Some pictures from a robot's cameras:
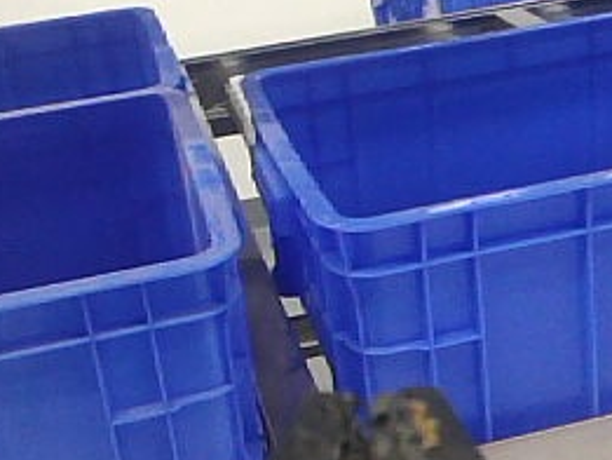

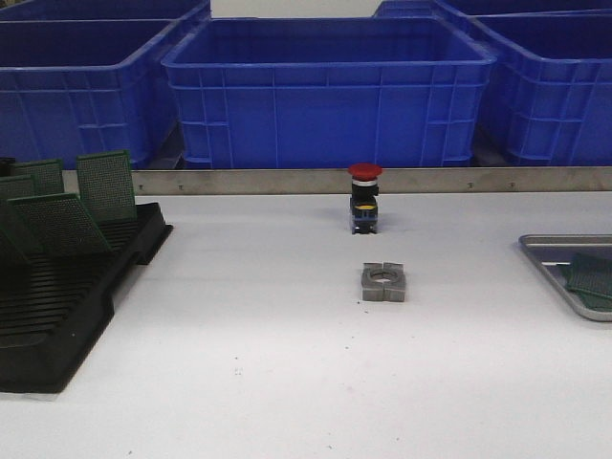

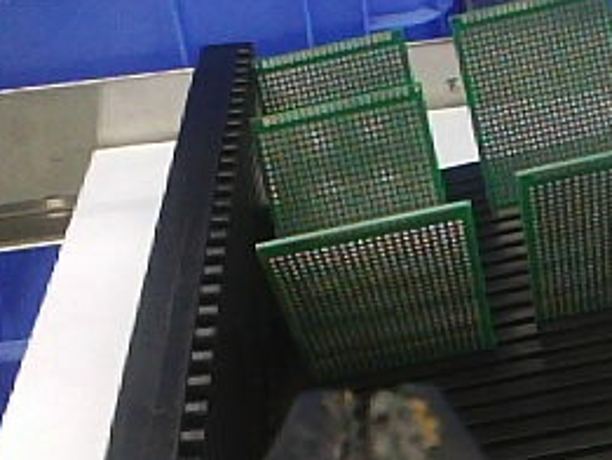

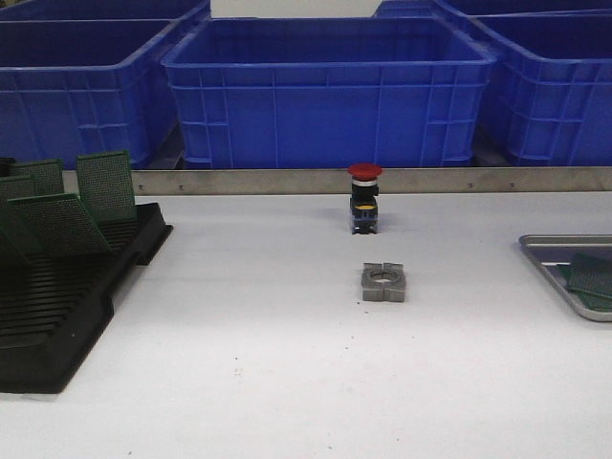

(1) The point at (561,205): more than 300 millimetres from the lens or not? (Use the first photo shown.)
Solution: yep
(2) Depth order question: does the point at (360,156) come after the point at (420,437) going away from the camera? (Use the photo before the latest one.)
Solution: yep
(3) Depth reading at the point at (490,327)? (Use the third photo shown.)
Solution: 353 millimetres, roughly.
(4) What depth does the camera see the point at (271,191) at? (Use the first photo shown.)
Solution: Depth: 768 millimetres.
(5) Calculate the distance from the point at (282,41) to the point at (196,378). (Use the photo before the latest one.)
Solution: About 342 millimetres apart.
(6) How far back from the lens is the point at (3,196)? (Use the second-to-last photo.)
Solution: Close to 616 millimetres.
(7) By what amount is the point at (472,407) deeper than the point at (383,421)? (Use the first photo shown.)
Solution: Looks like 529 millimetres.
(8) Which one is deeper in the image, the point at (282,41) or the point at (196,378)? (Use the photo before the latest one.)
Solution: It would be the point at (282,41).
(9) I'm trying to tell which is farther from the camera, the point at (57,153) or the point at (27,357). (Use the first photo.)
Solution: The point at (57,153) is more distant.
